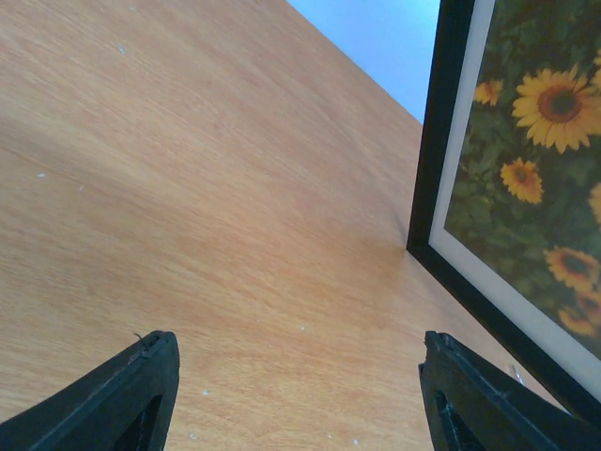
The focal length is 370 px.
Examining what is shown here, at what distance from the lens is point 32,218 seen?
0.244 m

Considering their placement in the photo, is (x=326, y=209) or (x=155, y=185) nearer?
(x=155, y=185)

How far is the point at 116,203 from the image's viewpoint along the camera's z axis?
28.4 centimetres

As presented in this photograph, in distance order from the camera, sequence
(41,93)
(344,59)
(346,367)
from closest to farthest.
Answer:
1. (41,93)
2. (346,367)
3. (344,59)

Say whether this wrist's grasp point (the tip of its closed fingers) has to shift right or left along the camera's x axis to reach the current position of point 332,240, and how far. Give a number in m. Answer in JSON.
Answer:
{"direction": "right", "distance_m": 0.041}

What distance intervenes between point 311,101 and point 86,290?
374 mm

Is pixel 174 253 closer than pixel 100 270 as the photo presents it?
No

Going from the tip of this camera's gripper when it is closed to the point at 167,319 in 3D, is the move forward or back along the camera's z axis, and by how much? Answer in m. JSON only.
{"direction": "forward", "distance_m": 0.181}

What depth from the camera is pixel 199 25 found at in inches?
16.56

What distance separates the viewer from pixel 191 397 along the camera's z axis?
26.7 centimetres

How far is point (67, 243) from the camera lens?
252mm

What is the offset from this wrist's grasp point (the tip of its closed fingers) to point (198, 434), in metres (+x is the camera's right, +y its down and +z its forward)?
(-0.071, 0.118, 0.166)

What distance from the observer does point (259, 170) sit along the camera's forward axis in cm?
39.6

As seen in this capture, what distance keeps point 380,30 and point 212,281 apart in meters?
0.526

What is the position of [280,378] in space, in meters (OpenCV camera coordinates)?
(-0.015, 0.136, 0.320)

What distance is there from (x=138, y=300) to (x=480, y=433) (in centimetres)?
25.2

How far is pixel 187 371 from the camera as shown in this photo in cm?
27.2

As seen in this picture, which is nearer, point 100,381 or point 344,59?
point 100,381

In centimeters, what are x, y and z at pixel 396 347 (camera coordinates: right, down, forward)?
(11.7, 14.7, 43.3)

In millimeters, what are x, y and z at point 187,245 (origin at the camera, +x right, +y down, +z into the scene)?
(-93, 19, 310)

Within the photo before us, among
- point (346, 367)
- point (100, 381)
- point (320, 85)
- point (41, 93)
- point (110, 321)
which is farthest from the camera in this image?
point (320, 85)

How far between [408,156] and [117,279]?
20.53 inches

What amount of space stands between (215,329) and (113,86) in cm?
22.7

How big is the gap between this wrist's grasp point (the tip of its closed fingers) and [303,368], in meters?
0.263

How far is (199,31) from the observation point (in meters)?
0.417

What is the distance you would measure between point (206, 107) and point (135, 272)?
0.626 feet

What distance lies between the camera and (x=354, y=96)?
59.6 centimetres
